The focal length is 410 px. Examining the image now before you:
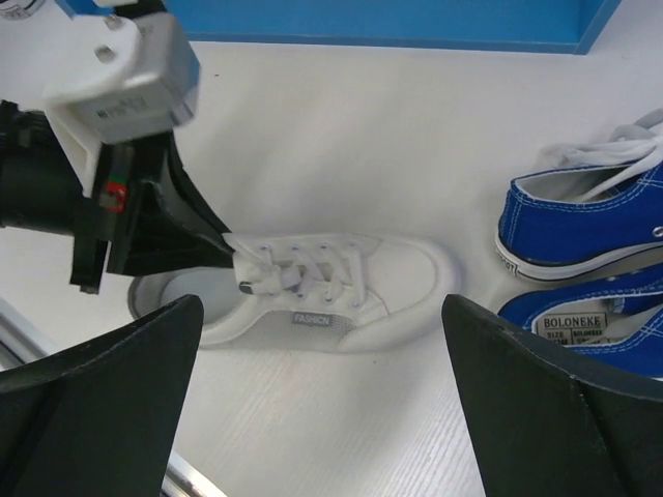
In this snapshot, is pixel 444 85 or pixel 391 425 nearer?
pixel 391 425

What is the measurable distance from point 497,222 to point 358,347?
0.152 m

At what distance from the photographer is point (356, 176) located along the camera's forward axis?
14.06 inches

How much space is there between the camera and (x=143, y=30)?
148 mm

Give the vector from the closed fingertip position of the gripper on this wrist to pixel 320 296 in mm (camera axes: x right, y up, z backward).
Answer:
(-4, -11, -134)

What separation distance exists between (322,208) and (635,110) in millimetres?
277

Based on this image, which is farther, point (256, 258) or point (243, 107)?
point (243, 107)

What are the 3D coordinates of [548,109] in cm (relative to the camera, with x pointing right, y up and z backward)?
(18.9, 12.4, -34.9)

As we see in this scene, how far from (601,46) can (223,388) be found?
442 mm

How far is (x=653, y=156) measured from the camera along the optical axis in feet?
0.794

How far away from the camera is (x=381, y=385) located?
1.018 feet

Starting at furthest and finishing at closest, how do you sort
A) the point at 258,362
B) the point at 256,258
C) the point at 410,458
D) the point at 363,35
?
the point at 363,35 > the point at 258,362 > the point at 410,458 > the point at 256,258

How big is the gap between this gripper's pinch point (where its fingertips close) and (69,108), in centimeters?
11.9

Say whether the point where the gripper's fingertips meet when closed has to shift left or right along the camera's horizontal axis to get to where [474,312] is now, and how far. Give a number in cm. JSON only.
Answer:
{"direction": "right", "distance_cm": 4.7}

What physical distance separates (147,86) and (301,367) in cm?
23.6

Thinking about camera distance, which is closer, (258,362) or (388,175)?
(258,362)

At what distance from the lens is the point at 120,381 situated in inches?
3.58

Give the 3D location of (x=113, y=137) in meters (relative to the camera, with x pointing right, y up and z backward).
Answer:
(-0.091, 0.048, -0.167)

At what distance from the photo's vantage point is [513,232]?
273 millimetres

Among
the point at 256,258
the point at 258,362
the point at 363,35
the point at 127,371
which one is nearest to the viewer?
the point at 127,371

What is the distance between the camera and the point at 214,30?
1.347 feet

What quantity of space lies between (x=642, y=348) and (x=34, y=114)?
35.6cm

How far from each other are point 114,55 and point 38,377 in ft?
0.390

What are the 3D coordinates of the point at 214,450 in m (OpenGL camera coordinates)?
(-0.091, -0.156, -0.315)

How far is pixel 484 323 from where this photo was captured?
0.372 feet

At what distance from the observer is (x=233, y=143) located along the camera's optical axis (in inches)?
15.08

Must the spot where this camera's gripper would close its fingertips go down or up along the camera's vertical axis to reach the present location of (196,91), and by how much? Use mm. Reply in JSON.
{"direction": "up", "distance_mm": 87}
